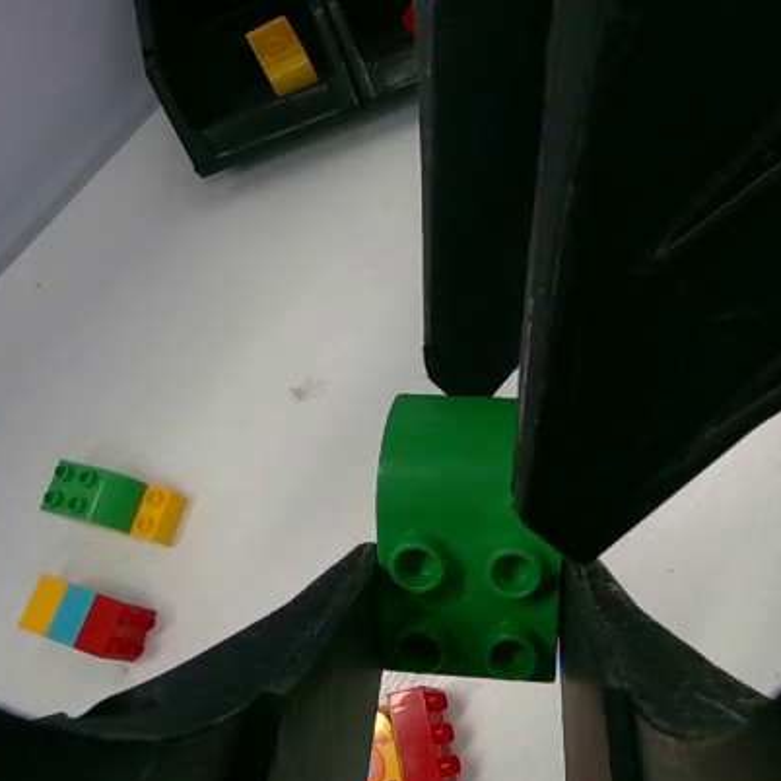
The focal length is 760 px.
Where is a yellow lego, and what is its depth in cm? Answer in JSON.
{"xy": [164, 506], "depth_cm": 44.1}
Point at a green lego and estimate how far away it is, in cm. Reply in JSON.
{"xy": [471, 577], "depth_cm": 12.6}
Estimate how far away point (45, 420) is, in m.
0.50
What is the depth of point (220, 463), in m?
0.47
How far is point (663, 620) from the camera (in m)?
0.40
